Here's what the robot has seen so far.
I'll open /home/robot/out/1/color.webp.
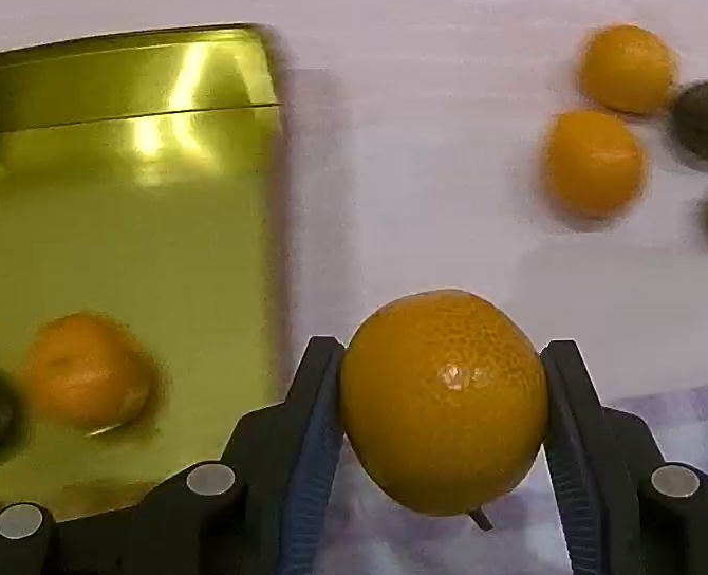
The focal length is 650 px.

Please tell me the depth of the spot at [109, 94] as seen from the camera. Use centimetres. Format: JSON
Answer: {"answer_cm": 24.0}
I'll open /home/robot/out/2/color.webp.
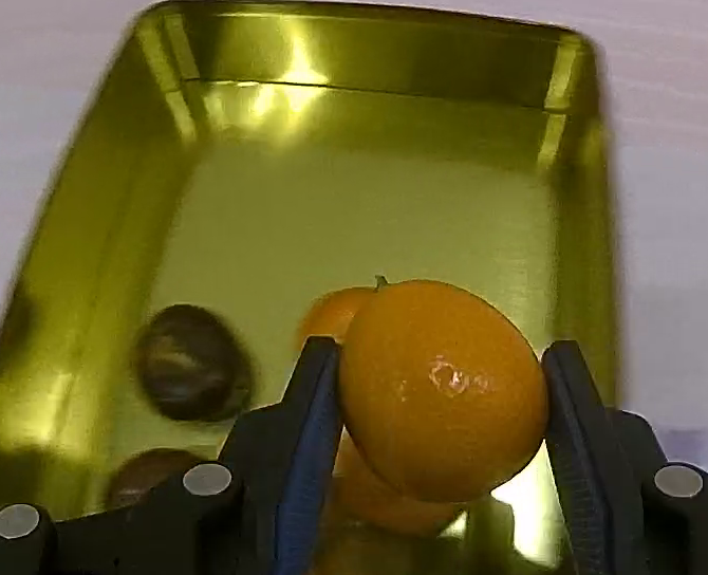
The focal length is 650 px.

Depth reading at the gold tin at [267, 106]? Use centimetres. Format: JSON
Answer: {"answer_cm": 25.8}
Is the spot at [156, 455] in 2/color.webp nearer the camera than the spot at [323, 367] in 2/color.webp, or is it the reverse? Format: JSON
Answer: {"answer": "spot at [323, 367] in 2/color.webp"}
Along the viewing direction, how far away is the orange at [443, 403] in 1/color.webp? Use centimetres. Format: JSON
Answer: {"answer_cm": 9.8}
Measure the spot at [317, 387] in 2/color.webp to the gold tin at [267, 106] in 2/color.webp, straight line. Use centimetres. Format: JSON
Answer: {"answer_cm": 18.1}
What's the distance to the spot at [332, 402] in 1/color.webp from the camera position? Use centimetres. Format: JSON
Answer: {"answer_cm": 10.8}
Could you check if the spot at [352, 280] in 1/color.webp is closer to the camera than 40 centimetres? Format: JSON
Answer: {"answer": true}
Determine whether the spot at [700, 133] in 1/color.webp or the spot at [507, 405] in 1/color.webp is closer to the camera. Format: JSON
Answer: {"answer": "spot at [507, 405] in 1/color.webp"}
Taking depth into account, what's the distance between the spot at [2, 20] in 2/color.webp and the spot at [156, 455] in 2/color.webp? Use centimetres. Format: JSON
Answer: {"answer_cm": 26.0}
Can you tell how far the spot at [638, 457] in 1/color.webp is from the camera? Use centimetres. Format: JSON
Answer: {"answer_cm": 8.1}
